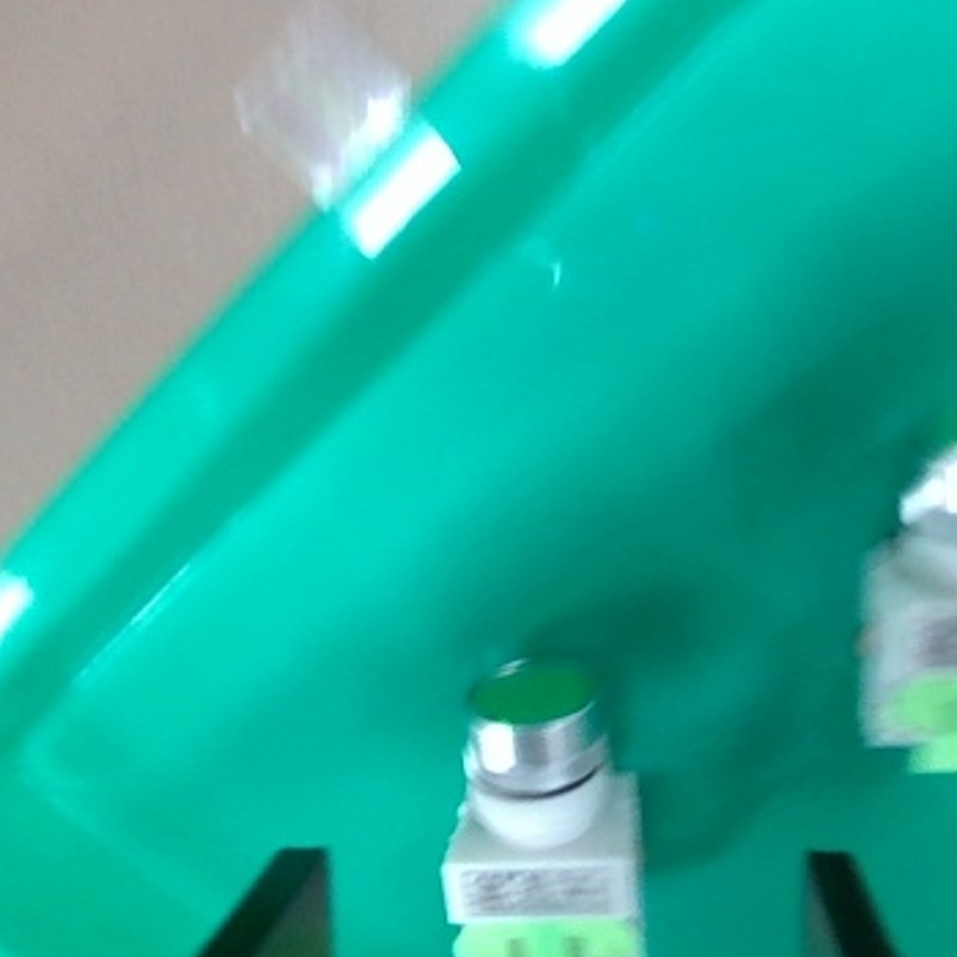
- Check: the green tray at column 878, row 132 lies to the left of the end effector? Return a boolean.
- false
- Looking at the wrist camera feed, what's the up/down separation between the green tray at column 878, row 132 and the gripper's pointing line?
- Offset is 12.3 cm up.
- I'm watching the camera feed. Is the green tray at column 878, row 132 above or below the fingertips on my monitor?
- In the picture, the green tray at column 878, row 132 is above the fingertips.
